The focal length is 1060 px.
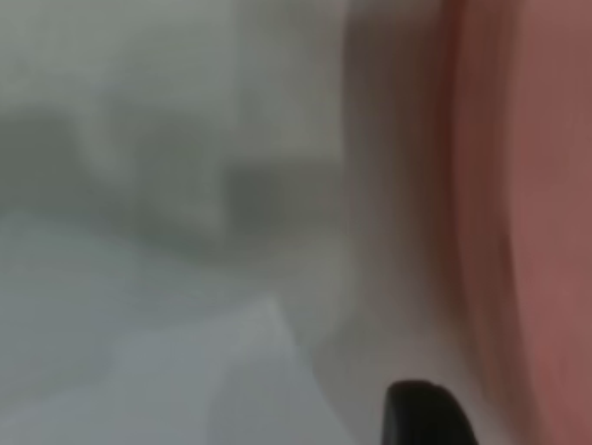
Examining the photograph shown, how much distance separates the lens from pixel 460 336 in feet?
0.56

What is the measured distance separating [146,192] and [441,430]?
1.96 inches

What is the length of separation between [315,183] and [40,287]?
0.04 m

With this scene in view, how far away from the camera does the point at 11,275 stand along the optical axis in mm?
130

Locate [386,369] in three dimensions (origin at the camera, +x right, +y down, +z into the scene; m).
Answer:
(0.014, 0.023, 0.165)

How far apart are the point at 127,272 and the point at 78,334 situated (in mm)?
10

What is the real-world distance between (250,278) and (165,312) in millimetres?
13

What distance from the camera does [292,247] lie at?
0.497 ft

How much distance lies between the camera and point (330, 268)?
0.510 feet

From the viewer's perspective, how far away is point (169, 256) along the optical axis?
0.464 ft

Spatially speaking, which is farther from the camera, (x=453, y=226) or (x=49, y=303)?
(x=453, y=226)

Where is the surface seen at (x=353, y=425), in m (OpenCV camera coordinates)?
(0.009, 0.031, 0.164)

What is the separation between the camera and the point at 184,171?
14.0 centimetres

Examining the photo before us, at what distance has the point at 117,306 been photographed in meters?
0.14

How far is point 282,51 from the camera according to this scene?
14.4 cm

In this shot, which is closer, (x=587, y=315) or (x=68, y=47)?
(x=68, y=47)

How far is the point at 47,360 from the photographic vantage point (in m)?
0.14

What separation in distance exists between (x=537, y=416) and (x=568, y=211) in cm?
3.3

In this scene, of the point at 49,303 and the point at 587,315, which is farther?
the point at 587,315

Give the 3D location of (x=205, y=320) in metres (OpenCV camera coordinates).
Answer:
(-0.012, 0.014, 0.146)
